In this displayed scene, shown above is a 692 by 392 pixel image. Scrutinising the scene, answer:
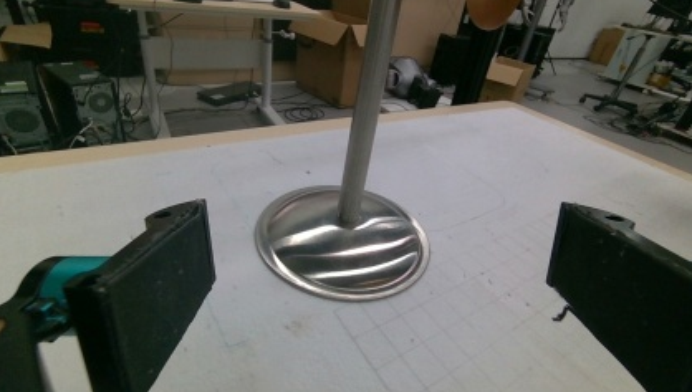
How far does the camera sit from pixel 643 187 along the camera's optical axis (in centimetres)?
48.6

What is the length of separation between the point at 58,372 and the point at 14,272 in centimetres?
9.5

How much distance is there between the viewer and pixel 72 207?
29.8 cm

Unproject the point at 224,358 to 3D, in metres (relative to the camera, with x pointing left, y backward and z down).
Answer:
(0.071, -0.208, 0.095)

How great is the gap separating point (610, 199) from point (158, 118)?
1830mm

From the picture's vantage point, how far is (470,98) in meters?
1.554

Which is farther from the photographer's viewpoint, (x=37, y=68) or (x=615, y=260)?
(x=37, y=68)

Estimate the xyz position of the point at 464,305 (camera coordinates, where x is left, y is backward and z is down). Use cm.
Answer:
(-8.8, -26.6, 8.1)

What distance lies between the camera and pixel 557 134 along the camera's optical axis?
620 millimetres

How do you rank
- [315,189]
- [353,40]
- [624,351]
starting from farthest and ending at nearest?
[353,40]
[315,189]
[624,351]

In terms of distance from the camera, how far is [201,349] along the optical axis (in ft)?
0.688

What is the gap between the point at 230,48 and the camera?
1.872 meters

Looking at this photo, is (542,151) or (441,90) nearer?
(542,151)

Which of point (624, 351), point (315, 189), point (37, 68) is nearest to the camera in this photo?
point (624, 351)

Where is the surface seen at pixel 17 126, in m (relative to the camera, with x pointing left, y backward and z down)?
(1.101, -1.191, -0.233)

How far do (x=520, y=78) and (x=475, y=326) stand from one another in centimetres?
271.7

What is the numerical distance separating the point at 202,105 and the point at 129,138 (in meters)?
0.577

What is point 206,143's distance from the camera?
422mm

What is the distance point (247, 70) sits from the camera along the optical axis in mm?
2322

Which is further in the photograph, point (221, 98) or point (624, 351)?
point (221, 98)

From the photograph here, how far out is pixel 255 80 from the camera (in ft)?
7.665

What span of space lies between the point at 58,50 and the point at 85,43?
0.503 ft

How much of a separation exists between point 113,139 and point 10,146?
0.329 meters
